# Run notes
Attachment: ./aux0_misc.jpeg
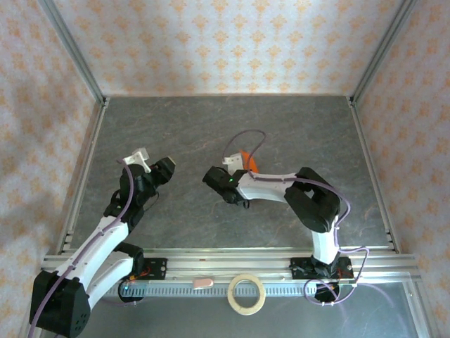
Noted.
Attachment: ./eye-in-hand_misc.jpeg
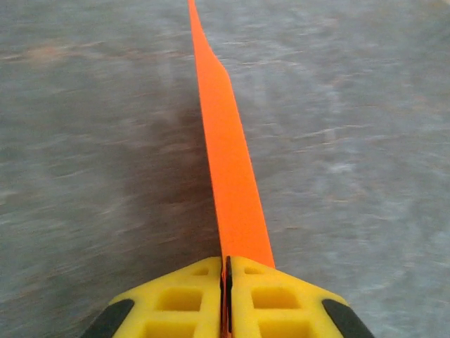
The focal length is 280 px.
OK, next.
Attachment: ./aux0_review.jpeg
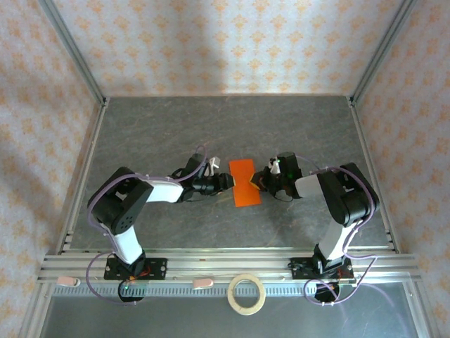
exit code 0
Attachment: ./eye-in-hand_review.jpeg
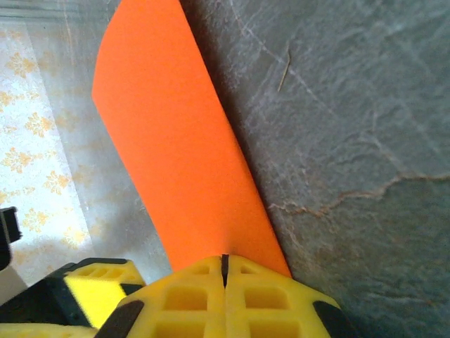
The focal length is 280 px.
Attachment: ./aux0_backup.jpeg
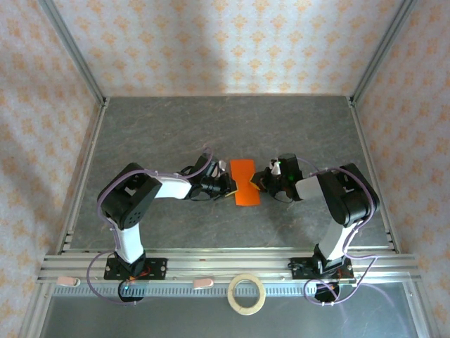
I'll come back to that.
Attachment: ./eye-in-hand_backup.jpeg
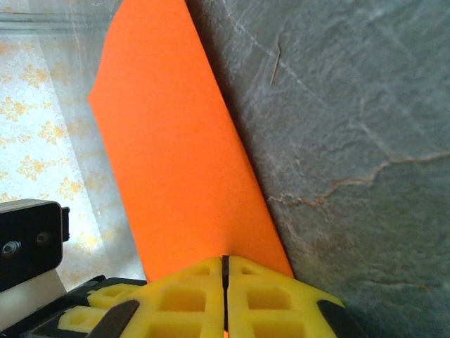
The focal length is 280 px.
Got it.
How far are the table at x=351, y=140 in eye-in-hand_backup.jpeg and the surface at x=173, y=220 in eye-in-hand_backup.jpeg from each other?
approx 8.9 centimeters
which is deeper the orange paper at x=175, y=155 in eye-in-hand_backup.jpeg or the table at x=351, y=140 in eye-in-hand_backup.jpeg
The orange paper is more distant.
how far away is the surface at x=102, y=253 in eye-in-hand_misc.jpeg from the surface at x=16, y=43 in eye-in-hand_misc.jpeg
My estimate is 11.0 centimeters.
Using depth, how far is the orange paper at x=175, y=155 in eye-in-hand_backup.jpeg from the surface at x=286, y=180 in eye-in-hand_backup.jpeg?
They're about 5.1 centimeters apart.
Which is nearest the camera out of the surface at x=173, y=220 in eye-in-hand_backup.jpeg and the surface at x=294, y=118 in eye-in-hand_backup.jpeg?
The surface at x=294, y=118 in eye-in-hand_backup.jpeg, by the look of it.
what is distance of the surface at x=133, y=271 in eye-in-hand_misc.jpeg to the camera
About 12.7 centimeters.
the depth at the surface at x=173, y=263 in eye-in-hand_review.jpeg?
It's roughly 14.6 centimeters from the lens.
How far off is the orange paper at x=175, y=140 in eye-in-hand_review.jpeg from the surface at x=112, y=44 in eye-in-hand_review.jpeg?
5.5 centimeters or so.
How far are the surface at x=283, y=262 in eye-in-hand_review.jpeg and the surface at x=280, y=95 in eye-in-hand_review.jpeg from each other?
~4.4 centimeters
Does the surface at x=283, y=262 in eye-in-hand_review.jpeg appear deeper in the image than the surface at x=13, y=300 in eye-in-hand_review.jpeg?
no
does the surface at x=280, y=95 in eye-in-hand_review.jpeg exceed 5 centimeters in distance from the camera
yes
